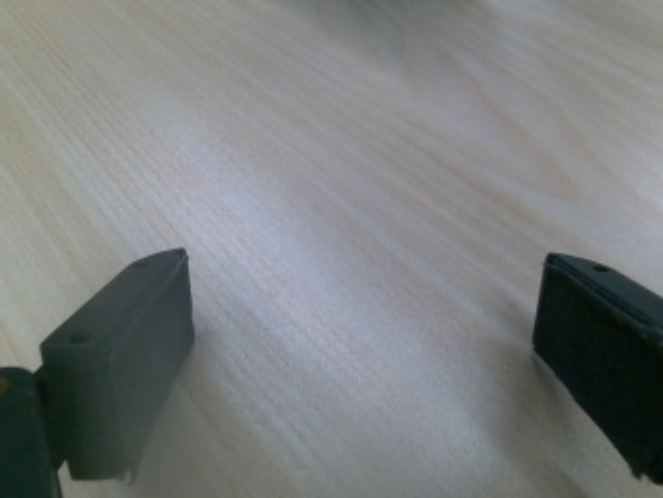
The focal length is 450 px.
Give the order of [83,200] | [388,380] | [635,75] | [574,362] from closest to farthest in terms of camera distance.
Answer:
[574,362]
[388,380]
[83,200]
[635,75]

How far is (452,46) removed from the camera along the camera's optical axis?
0.155m

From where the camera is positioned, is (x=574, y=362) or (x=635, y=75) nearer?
(x=574, y=362)

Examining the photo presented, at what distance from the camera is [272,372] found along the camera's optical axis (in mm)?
101

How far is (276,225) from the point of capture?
0.390ft

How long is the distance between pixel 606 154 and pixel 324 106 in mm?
85

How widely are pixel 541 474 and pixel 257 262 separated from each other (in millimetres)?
78

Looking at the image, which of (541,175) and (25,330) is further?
(541,175)

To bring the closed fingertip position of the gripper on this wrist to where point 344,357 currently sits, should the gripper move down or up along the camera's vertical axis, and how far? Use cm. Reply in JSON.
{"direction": "down", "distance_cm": 1.8}

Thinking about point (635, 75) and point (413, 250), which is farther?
point (635, 75)

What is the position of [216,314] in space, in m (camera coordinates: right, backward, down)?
(-0.027, -0.107, 0.016)

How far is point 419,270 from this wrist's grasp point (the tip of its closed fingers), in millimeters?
15

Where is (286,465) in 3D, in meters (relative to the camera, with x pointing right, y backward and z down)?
(-0.009, -0.092, 0.044)

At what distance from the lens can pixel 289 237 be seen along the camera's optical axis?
117 millimetres

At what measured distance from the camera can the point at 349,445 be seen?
0.309ft

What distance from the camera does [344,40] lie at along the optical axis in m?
0.156

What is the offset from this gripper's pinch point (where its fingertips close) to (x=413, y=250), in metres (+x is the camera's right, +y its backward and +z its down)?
(0.014, -0.004, -0.006)

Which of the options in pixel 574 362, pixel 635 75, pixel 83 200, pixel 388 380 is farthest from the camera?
pixel 635 75

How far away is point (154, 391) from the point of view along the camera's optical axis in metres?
0.073

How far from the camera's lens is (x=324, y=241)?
117 mm

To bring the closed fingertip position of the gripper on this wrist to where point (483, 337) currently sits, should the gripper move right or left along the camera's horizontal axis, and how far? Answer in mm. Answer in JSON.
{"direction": "right", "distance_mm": 29}

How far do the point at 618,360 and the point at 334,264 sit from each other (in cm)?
6.4

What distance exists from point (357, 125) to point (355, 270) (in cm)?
4.9

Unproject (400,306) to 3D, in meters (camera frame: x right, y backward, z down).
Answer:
(0.017, -0.109, 0.014)

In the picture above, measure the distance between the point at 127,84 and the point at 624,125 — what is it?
0.514ft

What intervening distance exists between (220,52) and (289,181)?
0.059 meters

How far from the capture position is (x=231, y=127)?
0.442ft
